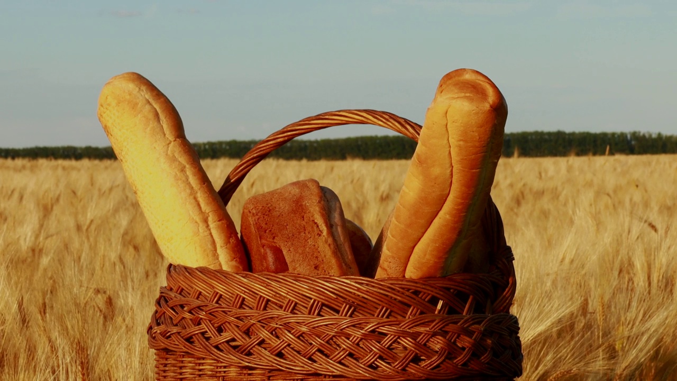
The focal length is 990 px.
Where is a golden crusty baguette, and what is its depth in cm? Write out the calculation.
Location: (447, 179)
Endpoints: (413, 277), (482, 75)
Apparent size = √((482 - 413)² + (277 - 75)²) = 213 px
True size ≈ 20.7 cm
Distance from the camera = focal length · true size / apparent size = 990 · 20.7 / 213 = 96.2 cm
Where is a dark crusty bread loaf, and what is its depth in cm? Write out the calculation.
Location: (297, 232)
Endpoints: (243, 214), (351, 250)
Apparent size = √((351 - 243)² + (250 - 214)²) = 114 px
True size ≈ 12.4 cm
Distance from the camera = focal length · true size / apparent size = 990 · 12.4 / 114 = 107.7 cm
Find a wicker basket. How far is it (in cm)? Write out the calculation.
Location: (337, 310)
Endpoints: (153, 313), (508, 310)
Apparent size = √((508 - 153)² + (313 - 310)²) = 355 px
True size ≈ 35.4 cm
Distance from the camera = focal length · true size / apparent size = 990 · 35.4 / 355 = 98.7 cm
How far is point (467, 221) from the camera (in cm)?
99.0
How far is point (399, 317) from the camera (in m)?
0.98
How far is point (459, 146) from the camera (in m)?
0.94
